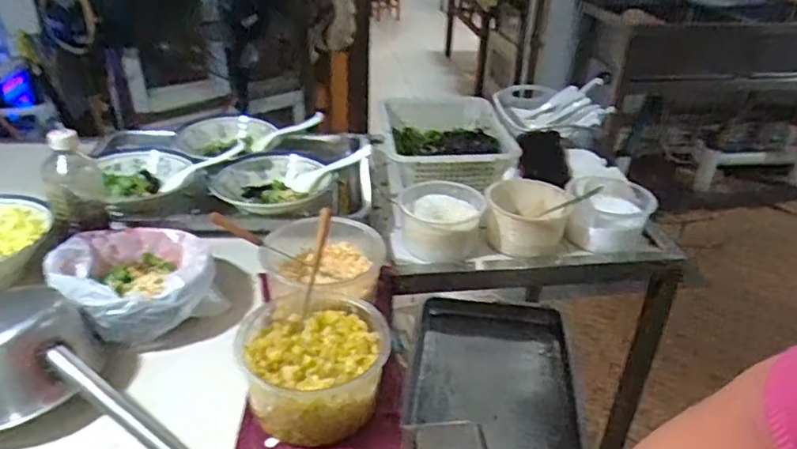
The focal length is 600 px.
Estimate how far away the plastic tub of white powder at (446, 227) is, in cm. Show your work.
Edge pixels: (397, 205), (486, 205)
Physical size across the line of sight ≈ 13.7 cm
Size in pixels = 486 − 397 = 89 px
Depth = focal length × physical size ÷ size in pixels = 600 × 13.7 ÷ 89 = 92.4 cm
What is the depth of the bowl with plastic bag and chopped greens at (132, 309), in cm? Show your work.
Edge pixels: (47, 286), (216, 286)
Physical size across the line of sight ≈ 21.3 cm
Size in pixels = 216 − 47 = 169 px
Depth = focal length × physical size ÷ size in pixels = 600 × 21.3 ÷ 169 = 75.6 cm
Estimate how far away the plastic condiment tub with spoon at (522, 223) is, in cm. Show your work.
Edge pixels: (486, 209), (572, 209)
Physical size across the line of sight ≈ 13.6 cm
Size in pixels = 572 − 486 = 86 px
Depth = focal length × physical size ÷ size in pixels = 600 × 13.6 ÷ 86 = 94.9 cm
